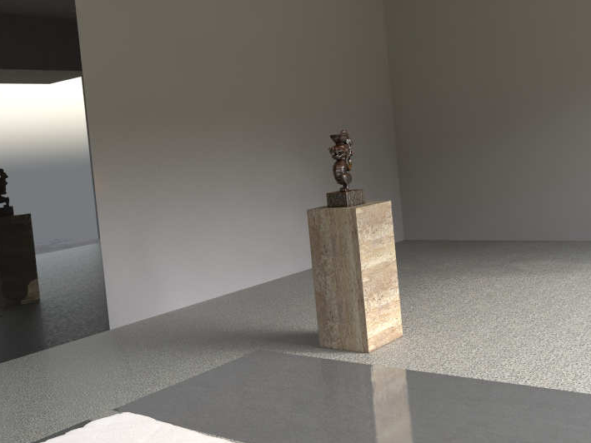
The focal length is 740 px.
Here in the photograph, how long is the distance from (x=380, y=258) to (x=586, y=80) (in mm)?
3460

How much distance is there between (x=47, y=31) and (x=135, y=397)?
7.39 feet

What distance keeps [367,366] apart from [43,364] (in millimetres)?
1725

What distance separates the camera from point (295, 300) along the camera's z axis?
4965mm

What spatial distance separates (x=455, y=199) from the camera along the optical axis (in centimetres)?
703

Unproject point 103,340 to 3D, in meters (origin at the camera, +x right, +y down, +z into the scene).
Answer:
(-1.12, 0.69, 4.30)

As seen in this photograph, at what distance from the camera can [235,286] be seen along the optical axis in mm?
5461

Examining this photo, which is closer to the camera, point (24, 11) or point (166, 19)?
point (24, 11)

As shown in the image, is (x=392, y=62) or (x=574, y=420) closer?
(x=574, y=420)

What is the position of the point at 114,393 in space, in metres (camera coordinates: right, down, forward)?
(-0.80, 0.76, 3.28)

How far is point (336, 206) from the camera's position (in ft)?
12.0

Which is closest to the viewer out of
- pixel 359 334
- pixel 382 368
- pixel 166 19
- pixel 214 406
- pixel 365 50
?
pixel 214 406

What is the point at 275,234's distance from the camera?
19.2 ft

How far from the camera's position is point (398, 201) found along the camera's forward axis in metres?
7.35

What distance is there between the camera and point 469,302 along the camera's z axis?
4457 mm

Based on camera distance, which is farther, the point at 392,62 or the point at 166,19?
the point at 392,62

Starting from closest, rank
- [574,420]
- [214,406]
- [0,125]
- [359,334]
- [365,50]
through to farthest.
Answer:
[574,420] → [214,406] → [359,334] → [0,125] → [365,50]

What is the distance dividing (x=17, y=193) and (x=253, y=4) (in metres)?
2.54

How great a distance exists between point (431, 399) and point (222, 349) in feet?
4.35

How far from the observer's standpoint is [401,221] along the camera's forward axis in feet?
24.2

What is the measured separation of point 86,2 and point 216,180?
155 cm

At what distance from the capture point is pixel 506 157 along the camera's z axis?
263 inches

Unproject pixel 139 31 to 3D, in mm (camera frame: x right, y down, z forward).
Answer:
(-1023, -1250, 4753)
